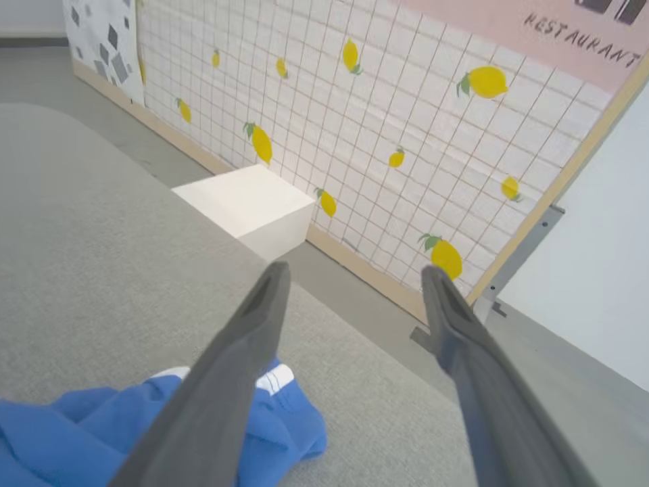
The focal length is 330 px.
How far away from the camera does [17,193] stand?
0.36 metres

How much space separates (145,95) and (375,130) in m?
0.93

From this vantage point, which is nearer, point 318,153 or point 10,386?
point 10,386

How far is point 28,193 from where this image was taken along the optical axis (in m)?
0.36

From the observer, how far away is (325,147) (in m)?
0.83

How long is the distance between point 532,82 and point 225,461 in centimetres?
66.6

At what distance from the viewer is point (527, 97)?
54.0 centimetres

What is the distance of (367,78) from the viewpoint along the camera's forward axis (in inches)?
27.35

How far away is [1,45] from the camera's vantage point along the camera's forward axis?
1.54 m

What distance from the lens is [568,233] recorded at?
725 mm

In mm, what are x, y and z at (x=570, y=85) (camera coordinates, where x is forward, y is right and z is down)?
(499, 392, -252)

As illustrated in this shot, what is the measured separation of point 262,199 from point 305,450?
0.72 meters

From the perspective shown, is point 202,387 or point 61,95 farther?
point 61,95

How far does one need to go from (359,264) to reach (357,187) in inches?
8.56

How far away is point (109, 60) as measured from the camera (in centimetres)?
126.1

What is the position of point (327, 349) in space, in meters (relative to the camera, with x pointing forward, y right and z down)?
(0.314, 0.003, 0.099)

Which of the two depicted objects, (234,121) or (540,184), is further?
(234,121)

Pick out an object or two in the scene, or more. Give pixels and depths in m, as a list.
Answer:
- garment (80,433): 0.158 m
